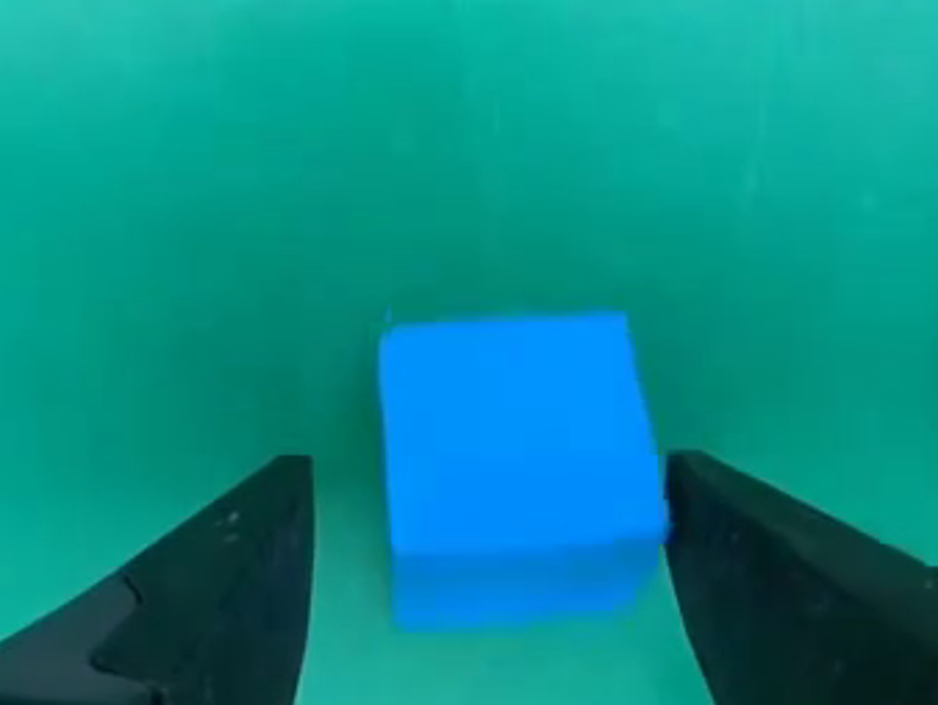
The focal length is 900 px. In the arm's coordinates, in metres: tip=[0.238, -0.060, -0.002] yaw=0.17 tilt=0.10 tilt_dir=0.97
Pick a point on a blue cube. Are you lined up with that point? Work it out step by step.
Blue cube: pixel (517, 470)
Where the gripper would land: (481, 498)
Gap right in the image ~ 0.002 m
Gap up in the image ~ 0.010 m
Image right, in the arm's axes = (cos(yaw), sin(yaw)) = (cos(0.17), sin(0.17)) = (0.986, 0.169)
Image up, in the arm's axes = (-sin(yaw), cos(yaw)) = (-0.169, 0.986)
Move = gap right * image right + gap up * image up = 0.002 * (0.986, 0.169) + 0.010 * (-0.169, 0.986) = (0.000, 0.010) m
Goal = tip + move = (0.238, -0.060) + (0.000, 0.010) = (0.238, -0.050) m
Distance to move = sqrt(0.000**2 + 0.010**2) = 0.010 m
Lined up (within 0.02 m)? 0.010 < 0.02, so yes
